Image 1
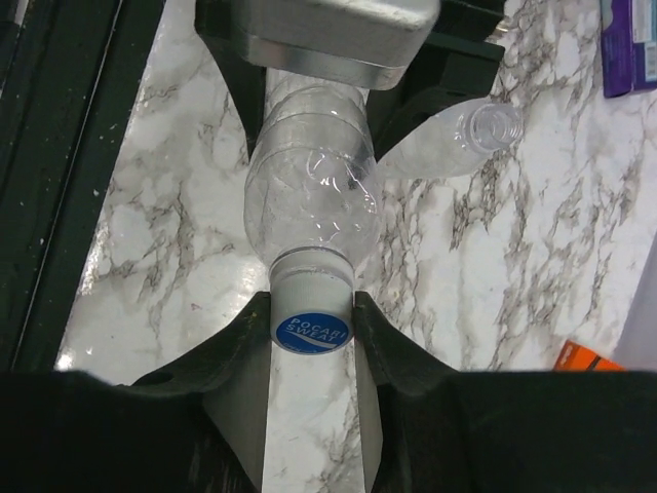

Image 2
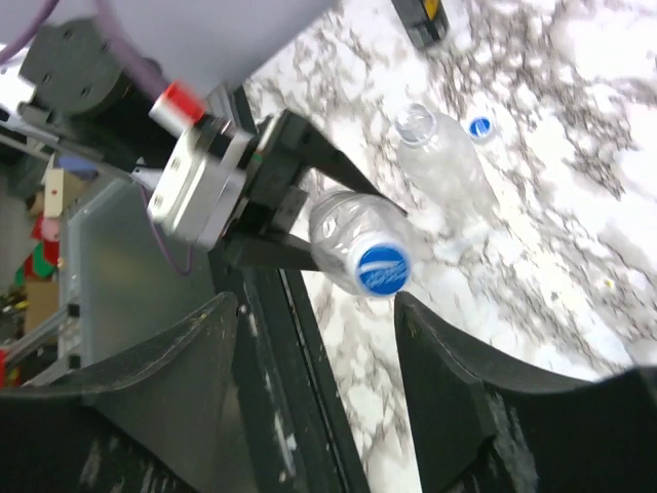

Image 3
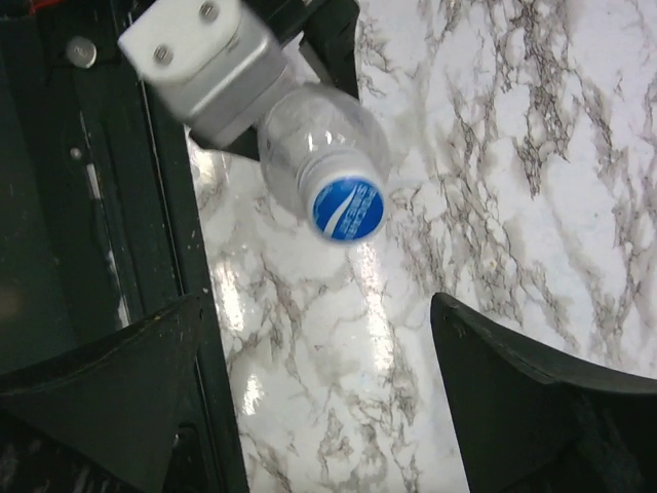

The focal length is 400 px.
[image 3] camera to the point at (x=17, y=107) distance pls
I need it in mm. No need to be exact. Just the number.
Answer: 410
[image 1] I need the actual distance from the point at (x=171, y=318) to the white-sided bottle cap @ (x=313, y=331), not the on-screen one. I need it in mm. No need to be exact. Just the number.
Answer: 318
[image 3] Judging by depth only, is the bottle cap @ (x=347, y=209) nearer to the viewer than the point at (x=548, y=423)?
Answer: no
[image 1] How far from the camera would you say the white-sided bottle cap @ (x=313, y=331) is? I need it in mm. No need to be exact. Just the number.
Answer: 135
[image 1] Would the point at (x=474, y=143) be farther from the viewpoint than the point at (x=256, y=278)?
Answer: no
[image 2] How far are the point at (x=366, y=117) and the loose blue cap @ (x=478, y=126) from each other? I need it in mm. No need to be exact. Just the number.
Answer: 176
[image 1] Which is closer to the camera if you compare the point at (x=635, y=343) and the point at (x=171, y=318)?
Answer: point at (x=171, y=318)
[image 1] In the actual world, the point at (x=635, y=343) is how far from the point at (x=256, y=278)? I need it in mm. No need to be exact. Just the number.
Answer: 554
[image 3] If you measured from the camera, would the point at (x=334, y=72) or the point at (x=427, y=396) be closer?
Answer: point at (x=334, y=72)
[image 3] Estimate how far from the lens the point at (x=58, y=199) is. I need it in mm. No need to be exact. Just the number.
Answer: 426
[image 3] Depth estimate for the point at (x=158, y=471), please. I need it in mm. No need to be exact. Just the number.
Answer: 111
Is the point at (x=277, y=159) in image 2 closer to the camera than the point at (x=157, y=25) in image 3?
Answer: no
